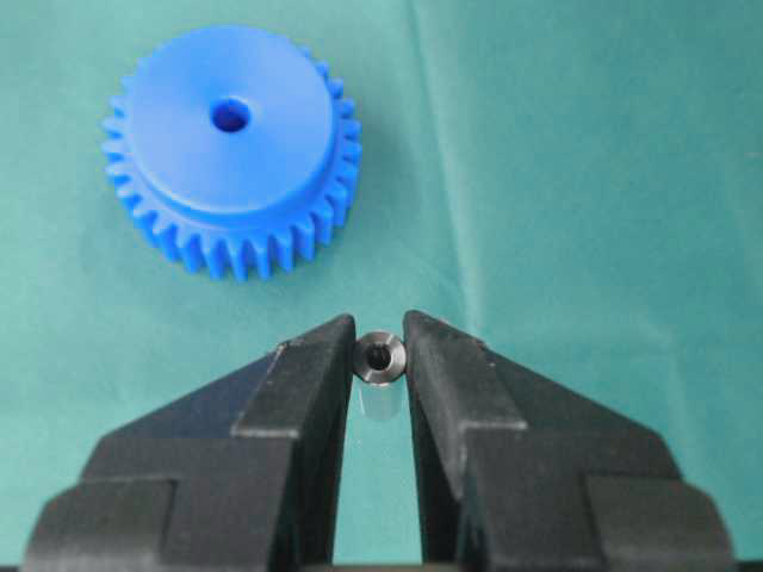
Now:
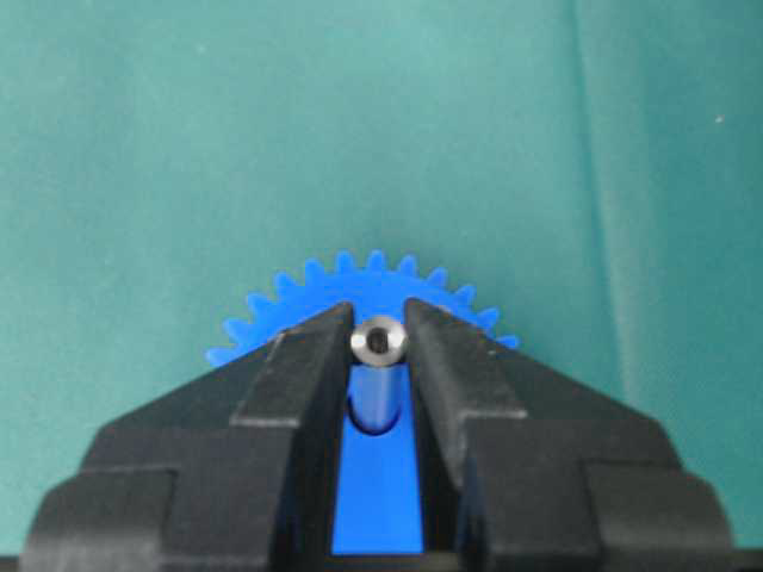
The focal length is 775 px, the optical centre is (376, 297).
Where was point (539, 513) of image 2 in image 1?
on the gripper
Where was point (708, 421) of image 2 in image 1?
[480, 89]
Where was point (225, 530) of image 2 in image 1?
on the gripper
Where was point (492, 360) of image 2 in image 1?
on the gripper
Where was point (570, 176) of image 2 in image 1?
out of view
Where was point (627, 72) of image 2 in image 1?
out of view
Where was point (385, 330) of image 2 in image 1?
moved
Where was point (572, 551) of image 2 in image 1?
on the gripper
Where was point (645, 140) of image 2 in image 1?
out of view
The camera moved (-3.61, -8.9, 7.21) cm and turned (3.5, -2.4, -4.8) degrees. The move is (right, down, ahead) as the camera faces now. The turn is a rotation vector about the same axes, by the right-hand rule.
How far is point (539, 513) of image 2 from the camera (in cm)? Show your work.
Match in image 1: it moves with the camera, so can't triangulate
Depth by eye ~ 7.6 cm
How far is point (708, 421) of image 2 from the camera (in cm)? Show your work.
Match in image 1: (480, 89)
Lens distortion: small
With the camera's turn undone = (480, 89) rotated by (-3.5, 2.4, 4.8) degrees = (527, 148)
Disparity in y = 148 - 421 = -273 px
Pixels from centre = 148 - 297 = -149 px
Depth = (focal length * move down - pixels from centre * move ahead) / disparity = (775 * (-8.9) - (-149) * 7.21) / (-273) = (-6897.5 - (-1074.29)) / (-273) = -5823.21 / (-273) = 21.3 cm
